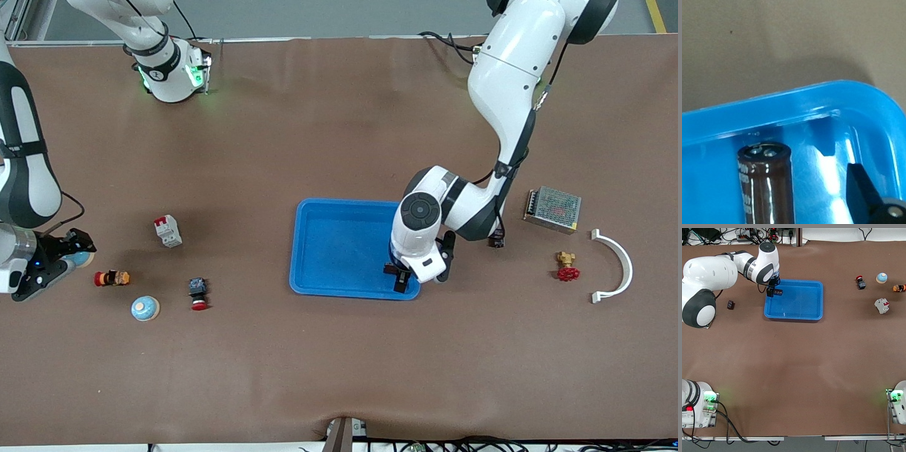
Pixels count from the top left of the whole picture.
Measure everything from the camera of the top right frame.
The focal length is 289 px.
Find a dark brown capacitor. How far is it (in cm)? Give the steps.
Pixel: (766, 197)
Edges: (742, 195), (792, 192)
Span in pixels = sqrt((792 - 742)^2 + (195 - 192)^2) = 50 px
Actual span ≈ 2.6 cm
Depth = focal length * actual span / span in pixels = 289 * 2.6 / 50 = 15.0 cm
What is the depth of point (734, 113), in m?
0.139
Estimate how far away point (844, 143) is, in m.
0.173
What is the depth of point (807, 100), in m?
0.139
